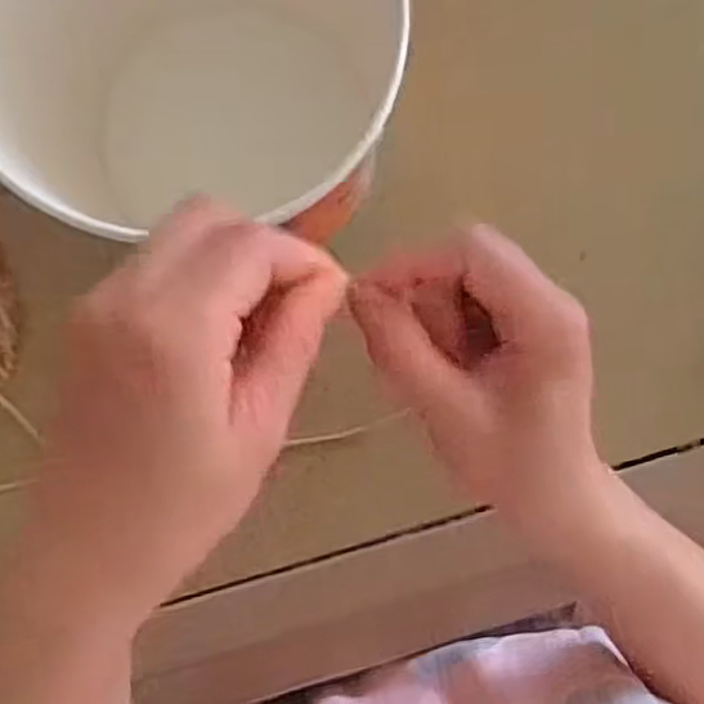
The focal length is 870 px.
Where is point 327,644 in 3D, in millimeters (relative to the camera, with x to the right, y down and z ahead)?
(-13, 156, 452)

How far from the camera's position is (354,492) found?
446mm

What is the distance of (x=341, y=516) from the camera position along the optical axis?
0.45 metres

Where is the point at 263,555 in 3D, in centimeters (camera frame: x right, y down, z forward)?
(-4.3, 10.6, 44.6)

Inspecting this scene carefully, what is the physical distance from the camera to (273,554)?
0.45 meters

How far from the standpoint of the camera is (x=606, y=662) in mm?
368

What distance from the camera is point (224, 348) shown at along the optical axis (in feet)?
0.82

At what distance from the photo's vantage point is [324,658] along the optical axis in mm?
452

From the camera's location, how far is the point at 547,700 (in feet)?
1.16

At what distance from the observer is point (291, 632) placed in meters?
0.45

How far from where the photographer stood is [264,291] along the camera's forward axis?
0.855 ft
